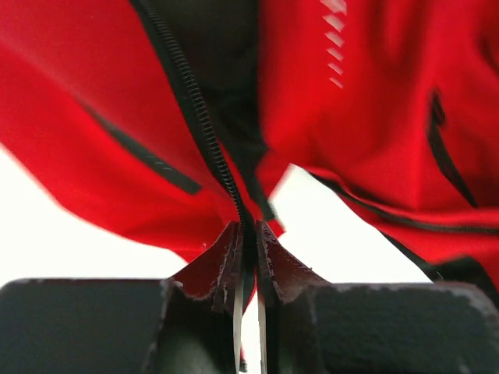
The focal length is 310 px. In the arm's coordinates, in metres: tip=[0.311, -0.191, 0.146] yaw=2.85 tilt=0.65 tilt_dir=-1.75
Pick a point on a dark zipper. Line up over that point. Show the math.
Dark zipper: at (458, 229)
Going straight down, the gripper lands at: (264, 180)
Offset right in the picture: about 0.134 m
Offset up in the picture: about -0.020 m
Picture right, in the arm's axes = (cos(yaw), sin(yaw)) = (cos(2.85), sin(2.85)) = (-0.958, 0.287)
Picture up, in the arm's axes = (-sin(yaw), cos(yaw)) = (-0.287, -0.958)
Move = offset right * picture right + offset up * picture up = 0.134 * (-0.958, 0.287) + (-0.020) * (-0.287, -0.958) = (-0.123, 0.058) m
Goal = tip + move = (0.311, -0.191) + (-0.123, 0.058) = (0.188, -0.133) m
Length of the move = sqrt((-0.123)^2 + 0.058^2) = 0.136 m
Lined up already (within 0.02 m)? 0.136 >= 0.02, so no
